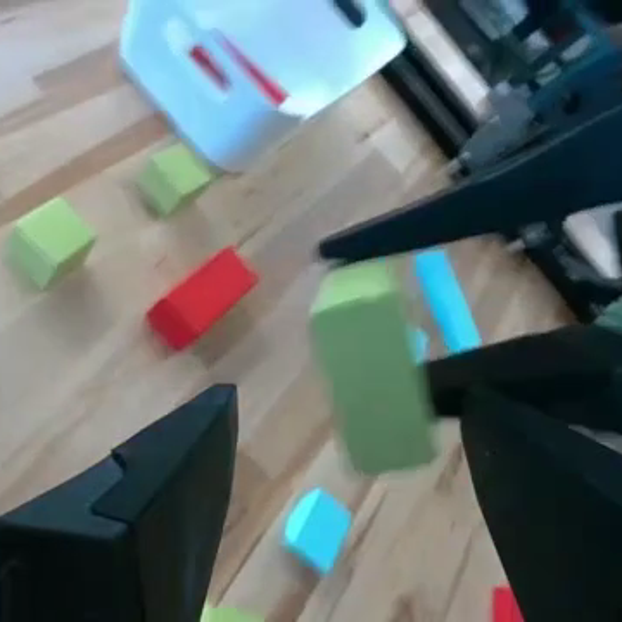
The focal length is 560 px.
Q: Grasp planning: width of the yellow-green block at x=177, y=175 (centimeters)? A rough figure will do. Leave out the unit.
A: 4
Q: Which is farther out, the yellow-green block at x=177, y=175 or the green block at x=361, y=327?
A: yellow-green block
